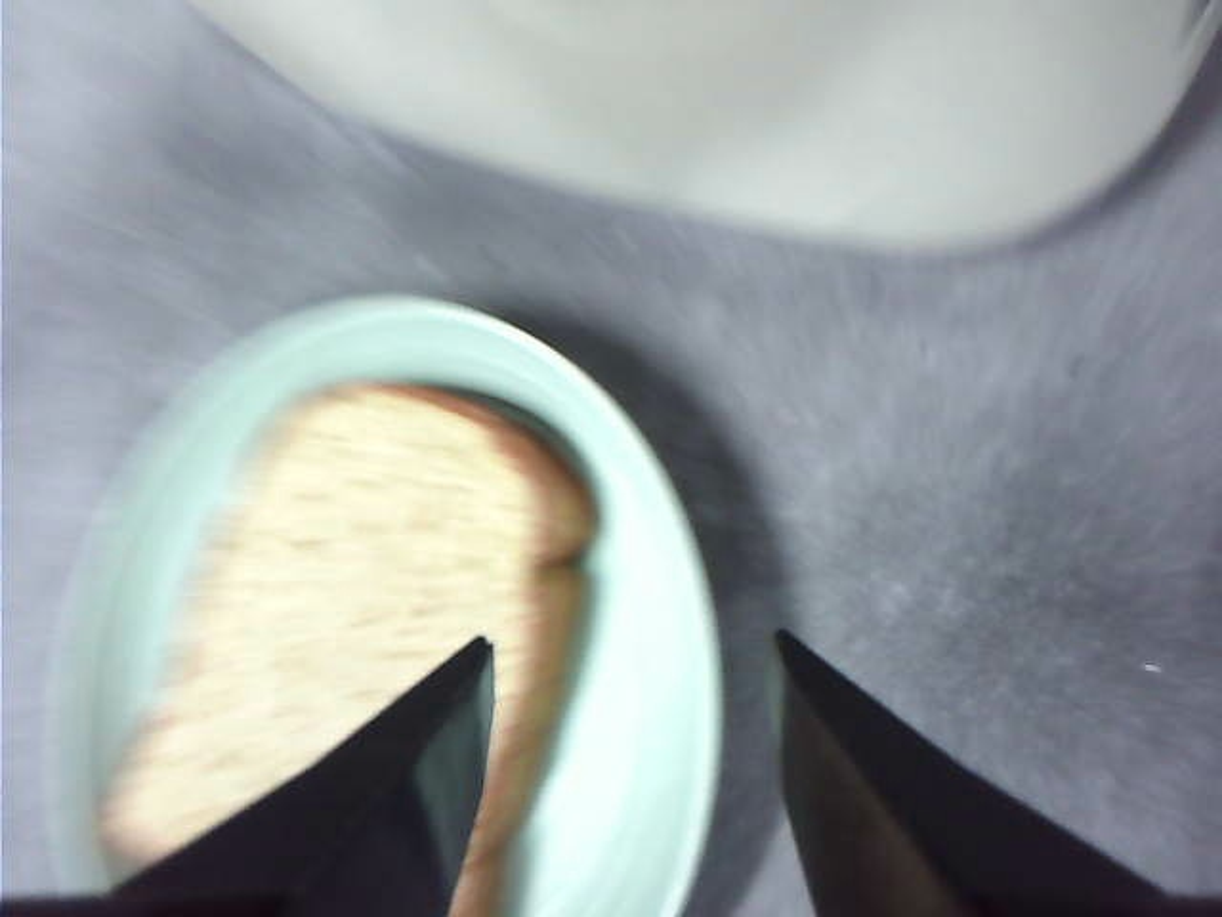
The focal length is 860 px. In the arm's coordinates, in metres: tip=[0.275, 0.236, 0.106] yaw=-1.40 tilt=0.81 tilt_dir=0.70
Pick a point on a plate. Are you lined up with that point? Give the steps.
Plate: pixel (657, 610)
Spot straight below the gripper: (799, 688)
Offset right in the picture ≈ -0.030 m
Offset up in the picture ≈ 0.017 m
Picture right, in the arm's axes = (cos(yaw), sin(yaw)) = (cos(-1.40), sin(-1.40)) = (0.170, -0.985)
Picture up, in the arm's axes = (-sin(yaw), cos(yaw)) = (0.985, 0.170)
Move = offset right × picture right + offset up × picture up = -0.030 × (0.170, -0.985) + 0.017 × (0.985, 0.170) = (0.012, 0.032) m
Target = tip + move = (0.275, 0.236) + (0.012, 0.032) = (0.287, 0.268) m
Length of the move = √(0.012² + 0.032²) = 0.034 m
Lined up (within 0.02 m)? 0.034 ≥ 0.02, so no
